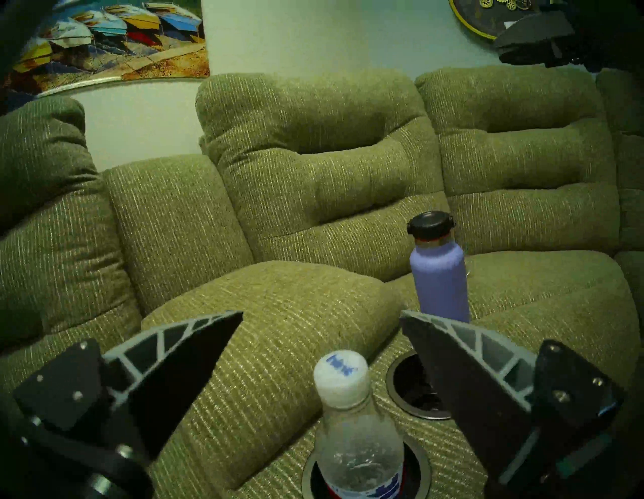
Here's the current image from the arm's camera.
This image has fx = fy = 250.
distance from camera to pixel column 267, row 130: 23.6 inches
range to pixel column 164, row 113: 30.0 inches
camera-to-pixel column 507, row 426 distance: 2.0 inches
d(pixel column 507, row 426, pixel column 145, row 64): 44.7 inches
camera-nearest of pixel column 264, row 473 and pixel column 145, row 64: Pixel column 264, row 473
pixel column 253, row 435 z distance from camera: 7.5 inches
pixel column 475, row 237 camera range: 29.8 inches
